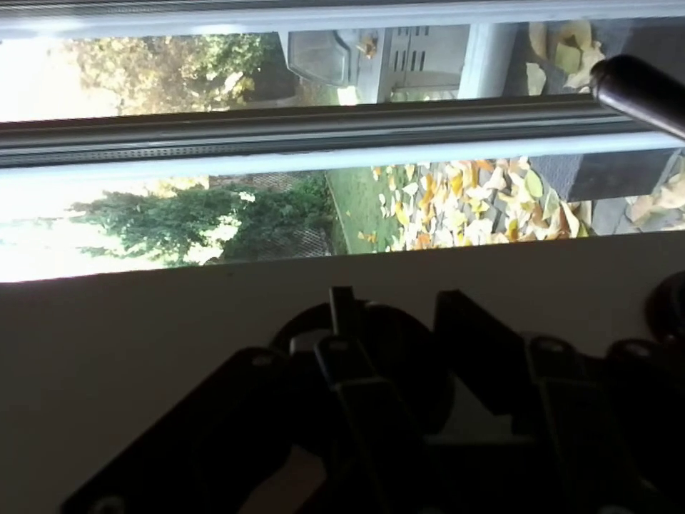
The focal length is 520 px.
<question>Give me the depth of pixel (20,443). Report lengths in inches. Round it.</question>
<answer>About 6 inches from the camera.</answer>
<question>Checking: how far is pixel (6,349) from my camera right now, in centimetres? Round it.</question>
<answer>Somewhere near 19 centimetres.</answer>
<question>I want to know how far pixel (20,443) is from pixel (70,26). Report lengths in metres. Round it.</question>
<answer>They're about 0.64 metres apart.</answer>
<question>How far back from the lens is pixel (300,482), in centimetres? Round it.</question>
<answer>15 centimetres.</answer>
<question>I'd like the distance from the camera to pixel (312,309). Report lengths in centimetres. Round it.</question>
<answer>19 centimetres.</answer>
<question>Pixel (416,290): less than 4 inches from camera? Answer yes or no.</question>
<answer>No</answer>
